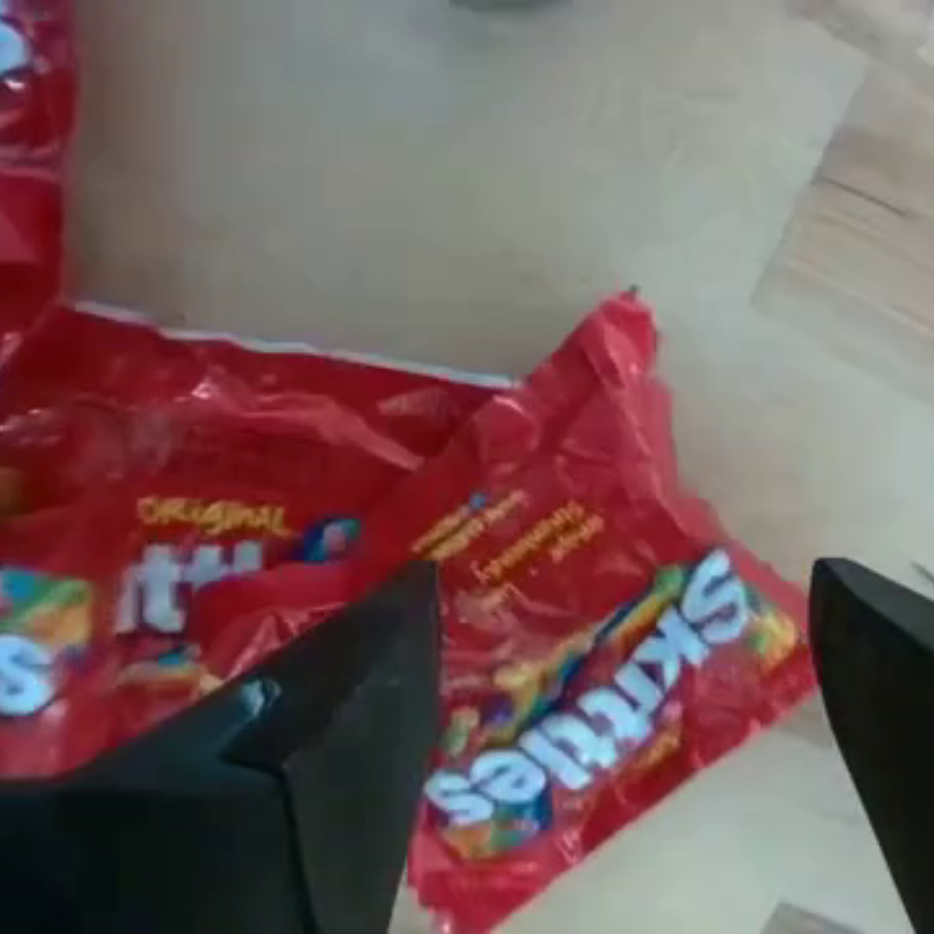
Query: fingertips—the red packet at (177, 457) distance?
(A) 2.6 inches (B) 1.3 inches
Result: (A)
